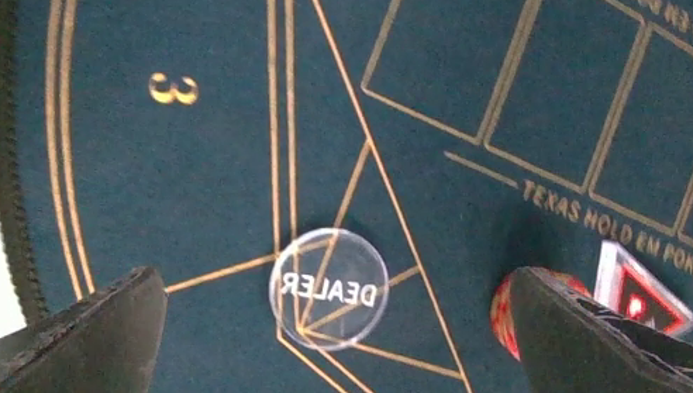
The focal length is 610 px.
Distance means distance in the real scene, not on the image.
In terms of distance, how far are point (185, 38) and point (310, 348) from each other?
13.5cm

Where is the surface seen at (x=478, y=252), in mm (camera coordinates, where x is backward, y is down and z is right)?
(-278, 26, 60)

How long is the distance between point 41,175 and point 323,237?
0.109 m

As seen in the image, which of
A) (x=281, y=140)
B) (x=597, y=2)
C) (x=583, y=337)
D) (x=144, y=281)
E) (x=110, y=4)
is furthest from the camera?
(x=597, y=2)

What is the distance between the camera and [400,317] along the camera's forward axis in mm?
268

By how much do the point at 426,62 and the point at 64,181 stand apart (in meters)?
0.152

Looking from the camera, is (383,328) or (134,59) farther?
(383,328)

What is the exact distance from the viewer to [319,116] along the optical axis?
247 mm

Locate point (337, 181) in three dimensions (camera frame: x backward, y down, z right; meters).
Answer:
(-0.253, -0.006, -0.004)

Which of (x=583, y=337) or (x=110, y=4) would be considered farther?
(x=110, y=4)

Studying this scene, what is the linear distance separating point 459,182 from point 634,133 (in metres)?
0.100

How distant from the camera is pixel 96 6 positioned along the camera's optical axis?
21.7 cm

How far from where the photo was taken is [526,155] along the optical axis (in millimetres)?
281

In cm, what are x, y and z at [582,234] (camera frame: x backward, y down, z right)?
(-29.6, 1.9, 11.5)

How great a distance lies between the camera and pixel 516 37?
0.274 meters

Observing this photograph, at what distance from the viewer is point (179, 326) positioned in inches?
9.32

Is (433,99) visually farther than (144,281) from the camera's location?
Yes

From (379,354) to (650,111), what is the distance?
0.180 m

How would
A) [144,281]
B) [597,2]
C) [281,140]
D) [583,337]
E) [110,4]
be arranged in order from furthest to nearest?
1. [597,2]
2. [281,140]
3. [110,4]
4. [144,281]
5. [583,337]

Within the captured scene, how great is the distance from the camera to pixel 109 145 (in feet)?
0.730

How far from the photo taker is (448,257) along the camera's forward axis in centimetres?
27.3

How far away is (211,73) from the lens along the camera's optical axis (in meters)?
0.232

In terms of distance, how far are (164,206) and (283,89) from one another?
6.5cm
